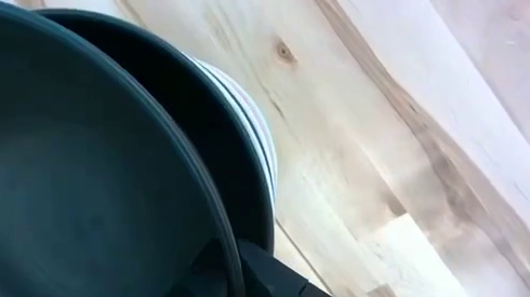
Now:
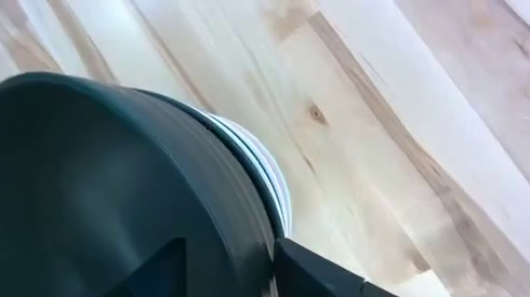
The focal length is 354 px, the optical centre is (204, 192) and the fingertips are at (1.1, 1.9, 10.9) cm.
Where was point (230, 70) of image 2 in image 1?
[187, 5]
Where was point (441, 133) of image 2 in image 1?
[419, 65]
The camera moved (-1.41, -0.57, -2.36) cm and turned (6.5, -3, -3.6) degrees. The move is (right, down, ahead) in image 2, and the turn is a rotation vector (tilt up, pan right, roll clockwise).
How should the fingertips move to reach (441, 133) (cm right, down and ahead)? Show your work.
Same point in image 1: (419, 65)
Lens distortion: small
Without the rotation = (419, 65) rotated by (-6.5, 3, 3.6) degrees = (444, 119)
Shift in y = 119 - 133 = -14 px
Pixels from centre = 119 - 192 = -73 px
Depth = (focal length * move down - pixels from centre * move ahead) / shift = (354 * (-0.57) - (-73) * (-2.36)) / (-14) = (-201.78 - 172.28) / (-14) = -374.06 / (-14) = 26.7 cm
Right of the camera: about 18.2 cm
Down from the camera: about -4.5 cm
From the fingertips = (right, down, depth) - fingertips = (18.2, -4.5, 26.7) - (1.1, 1.9, 10.9) = (17.1, -6.4, 15.8) cm
If I closed now, would that point be between the fingertips? no
